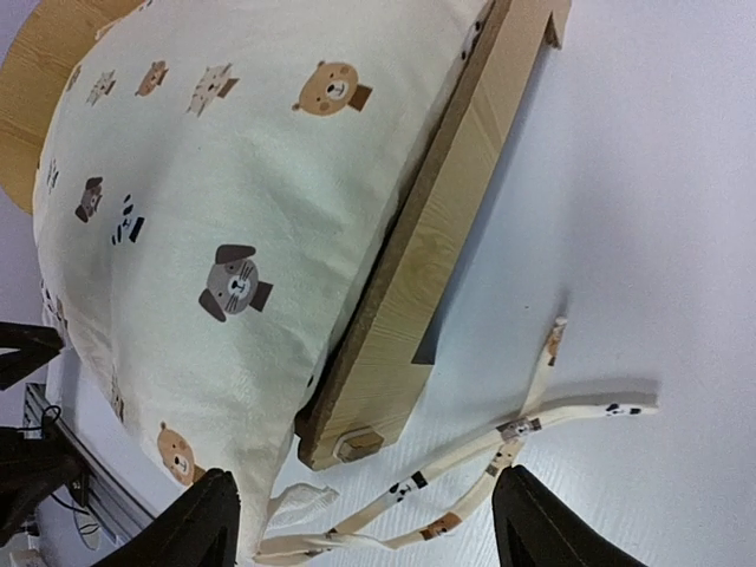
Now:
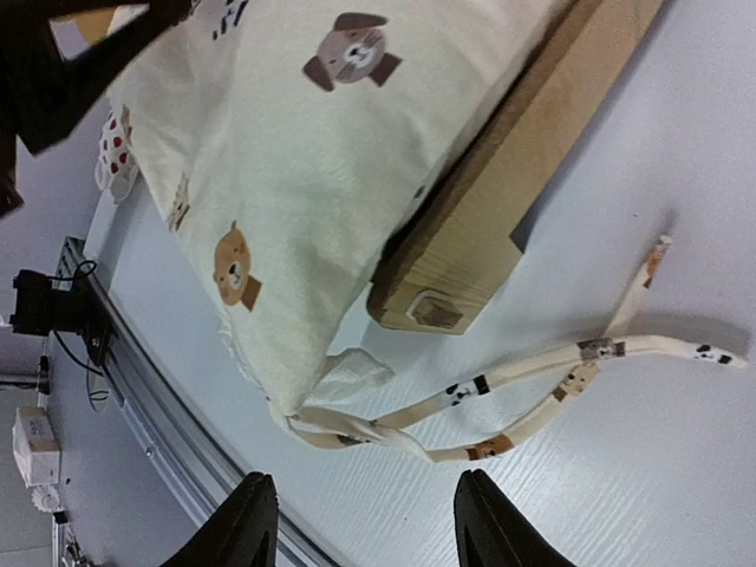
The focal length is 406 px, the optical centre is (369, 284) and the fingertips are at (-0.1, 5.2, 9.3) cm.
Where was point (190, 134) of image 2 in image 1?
[114, 331]
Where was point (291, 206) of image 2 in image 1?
[216, 413]
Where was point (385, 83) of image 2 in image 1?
[264, 308]
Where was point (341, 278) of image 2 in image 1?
[265, 459]
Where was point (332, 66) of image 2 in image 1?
[220, 299]
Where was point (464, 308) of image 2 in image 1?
[387, 428]
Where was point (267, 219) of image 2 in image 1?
[199, 423]
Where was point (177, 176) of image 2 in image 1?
[110, 367]
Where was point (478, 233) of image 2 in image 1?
[379, 378]
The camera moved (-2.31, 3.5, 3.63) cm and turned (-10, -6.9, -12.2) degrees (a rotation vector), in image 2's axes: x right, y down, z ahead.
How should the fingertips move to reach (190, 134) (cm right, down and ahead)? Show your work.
Match in image 1: (114, 331)
Lens distortion: too large to triangulate
Depth by eye: about 17.7 cm
Right of the camera: about -8.8 cm
Down from the camera: about -7.4 cm
From the fingertips = (right, down, depth) - fingertips = (-8.8, -7.4, 17.7) - (-0.1, 5.2, 9.3) = (-8.7, -12.6, 8.4) cm
Between the fingers? no
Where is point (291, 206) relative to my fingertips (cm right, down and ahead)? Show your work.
Match in image 1: (216, 413)
Lens distortion: too large to triangulate
Depth by eye: about 12.4 cm
Right of the camera = (x - centre x) * depth / focal length = (291 - 369) * 12.4 / 406 = -2.4 cm
Down from the camera = (y - centre y) * depth / focal length = (206 - 284) * 12.4 / 406 = -2.4 cm
From the fingertips = (right, down, depth) - fingertips = (-2.4, -2.4, 12.4) - (-0.1, 5.2, 9.3) = (-2.3, -7.6, 3.1) cm
Between the fingers? no
